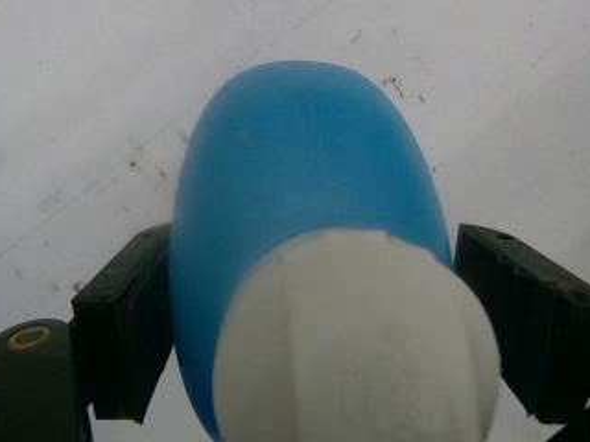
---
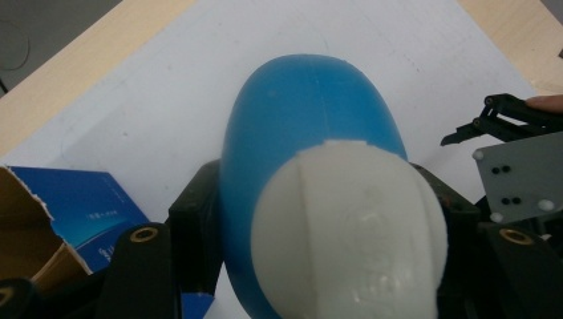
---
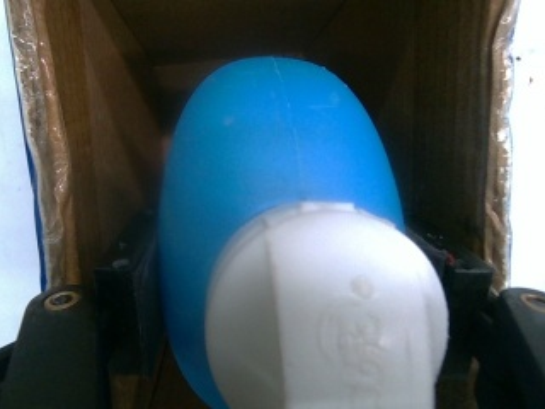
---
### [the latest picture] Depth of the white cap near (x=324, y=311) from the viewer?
5.3 cm

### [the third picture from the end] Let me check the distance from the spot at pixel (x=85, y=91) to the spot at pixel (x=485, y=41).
23.0 cm

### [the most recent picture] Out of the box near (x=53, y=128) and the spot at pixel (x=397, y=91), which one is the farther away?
The spot at pixel (x=397, y=91)

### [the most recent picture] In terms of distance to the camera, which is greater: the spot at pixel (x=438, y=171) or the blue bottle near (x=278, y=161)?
The spot at pixel (x=438, y=171)

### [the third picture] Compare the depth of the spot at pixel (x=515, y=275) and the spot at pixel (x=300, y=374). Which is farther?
The spot at pixel (x=515, y=275)

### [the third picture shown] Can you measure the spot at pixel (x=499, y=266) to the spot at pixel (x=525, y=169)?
23.8 cm

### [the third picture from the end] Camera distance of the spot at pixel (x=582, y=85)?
24.7 cm

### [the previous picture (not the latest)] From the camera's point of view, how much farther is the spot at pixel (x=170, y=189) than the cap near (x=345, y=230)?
37.5 cm

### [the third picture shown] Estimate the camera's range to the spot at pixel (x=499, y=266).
7.2 cm

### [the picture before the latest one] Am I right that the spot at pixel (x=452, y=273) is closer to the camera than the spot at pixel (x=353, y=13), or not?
Yes

